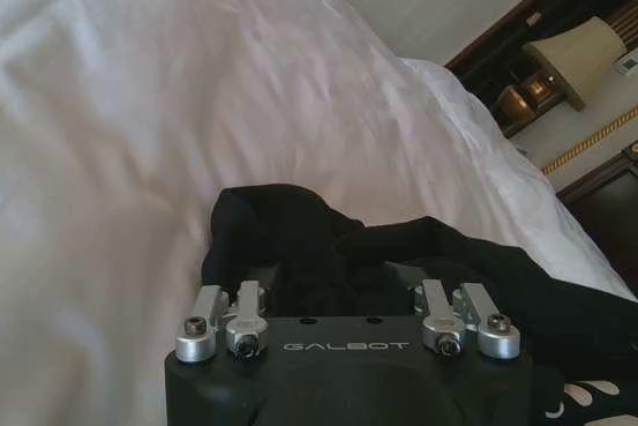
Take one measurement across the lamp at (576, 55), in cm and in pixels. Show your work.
True size ≈ 34.3 cm
Edges: (552, 77), (611, 26)
Size in the image = √((611 − 552)² + (77 − 26)²) = 78 px
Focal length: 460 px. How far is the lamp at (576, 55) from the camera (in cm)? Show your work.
Distance from the camera = focal length × true size / size in the image = 460 × 34.3 / 78 = 202.3 cm
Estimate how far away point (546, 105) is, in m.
2.442
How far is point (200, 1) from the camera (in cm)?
37.1
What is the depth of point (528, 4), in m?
3.115
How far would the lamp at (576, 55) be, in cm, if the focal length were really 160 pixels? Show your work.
Distance from the camera = focal length × true size / size in the image = 160 × 34.3 / 78 = 70.4 cm
